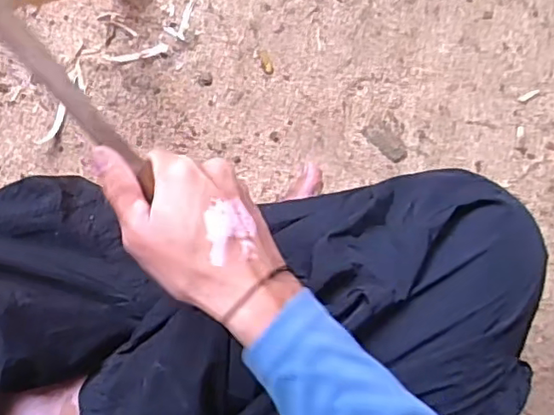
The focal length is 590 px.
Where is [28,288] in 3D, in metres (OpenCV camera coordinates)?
(-0.210, 0.068, 0.473)

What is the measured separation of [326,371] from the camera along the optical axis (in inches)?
13.41

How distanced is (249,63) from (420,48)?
0.670 ft

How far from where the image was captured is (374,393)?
35.1cm

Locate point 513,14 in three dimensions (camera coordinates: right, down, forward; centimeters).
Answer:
(27.3, -23.0, 72.9)

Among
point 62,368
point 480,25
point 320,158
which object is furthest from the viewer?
point 480,25

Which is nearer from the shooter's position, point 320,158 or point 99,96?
point 99,96

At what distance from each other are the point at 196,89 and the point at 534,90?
0.40 m

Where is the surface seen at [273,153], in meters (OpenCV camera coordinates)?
(-0.008, -0.059, 0.636)

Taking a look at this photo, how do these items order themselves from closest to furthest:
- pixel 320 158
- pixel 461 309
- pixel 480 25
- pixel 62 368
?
pixel 461 309, pixel 62 368, pixel 320 158, pixel 480 25

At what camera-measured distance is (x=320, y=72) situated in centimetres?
65.6

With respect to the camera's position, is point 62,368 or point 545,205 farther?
point 545,205

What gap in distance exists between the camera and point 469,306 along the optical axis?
1.419ft

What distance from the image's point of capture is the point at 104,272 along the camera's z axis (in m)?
0.53

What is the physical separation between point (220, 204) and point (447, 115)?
41.5 centimetres

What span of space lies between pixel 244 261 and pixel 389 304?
125 mm

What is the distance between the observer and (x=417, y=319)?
1.420 feet

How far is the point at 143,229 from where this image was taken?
350 millimetres

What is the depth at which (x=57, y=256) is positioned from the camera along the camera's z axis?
0.51 metres

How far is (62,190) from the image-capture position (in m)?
0.53

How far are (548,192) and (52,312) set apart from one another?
560 mm

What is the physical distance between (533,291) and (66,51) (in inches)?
18.89

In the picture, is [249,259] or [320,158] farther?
[320,158]
